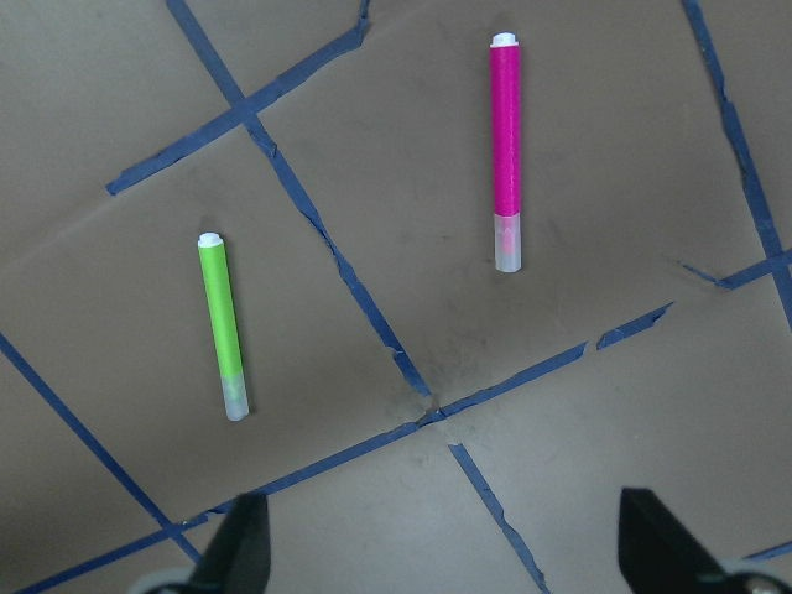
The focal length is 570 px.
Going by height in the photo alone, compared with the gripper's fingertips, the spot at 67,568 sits lower.
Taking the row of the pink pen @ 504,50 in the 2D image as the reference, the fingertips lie below it.
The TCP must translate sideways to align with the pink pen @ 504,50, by 0.044 m right.
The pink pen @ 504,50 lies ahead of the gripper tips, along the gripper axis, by 0.160 m.
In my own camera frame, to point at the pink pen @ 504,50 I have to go up.
